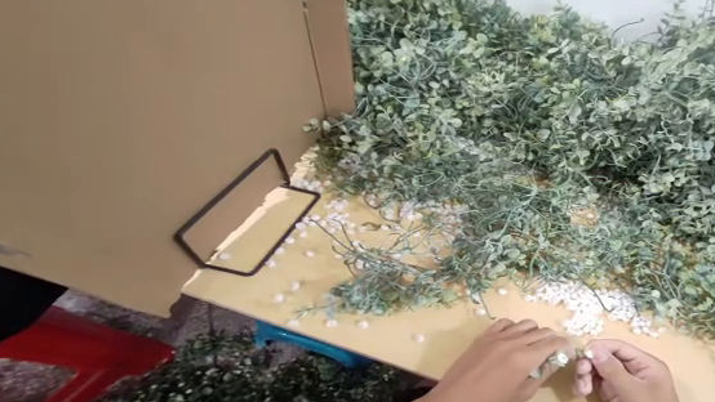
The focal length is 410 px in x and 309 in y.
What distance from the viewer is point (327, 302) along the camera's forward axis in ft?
1.34

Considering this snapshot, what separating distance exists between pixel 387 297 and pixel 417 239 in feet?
0.34

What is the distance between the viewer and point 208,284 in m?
0.48

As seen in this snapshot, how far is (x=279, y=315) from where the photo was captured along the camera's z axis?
44.2 cm

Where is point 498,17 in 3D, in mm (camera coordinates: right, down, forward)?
(195, -346, 556)

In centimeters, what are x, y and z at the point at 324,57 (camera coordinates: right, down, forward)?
(-2.7, -19.7, 46.8)

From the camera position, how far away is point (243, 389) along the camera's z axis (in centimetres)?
110.7

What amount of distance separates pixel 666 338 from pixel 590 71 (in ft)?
1.53

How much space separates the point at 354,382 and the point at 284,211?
770 mm

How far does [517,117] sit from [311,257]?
1.167 ft

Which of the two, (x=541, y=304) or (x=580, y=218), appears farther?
(x=580, y=218)

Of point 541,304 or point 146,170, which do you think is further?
point 146,170

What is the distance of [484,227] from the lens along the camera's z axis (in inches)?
17.10

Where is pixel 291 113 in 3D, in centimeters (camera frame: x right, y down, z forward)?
(-6.2, -12.6, 50.5)

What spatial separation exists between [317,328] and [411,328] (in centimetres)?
9.0

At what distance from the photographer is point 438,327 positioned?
0.41 m

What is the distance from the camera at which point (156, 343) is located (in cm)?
123.7

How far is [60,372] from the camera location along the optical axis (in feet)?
4.18

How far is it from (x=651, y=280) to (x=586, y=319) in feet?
0.33

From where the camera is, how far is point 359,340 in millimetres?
416
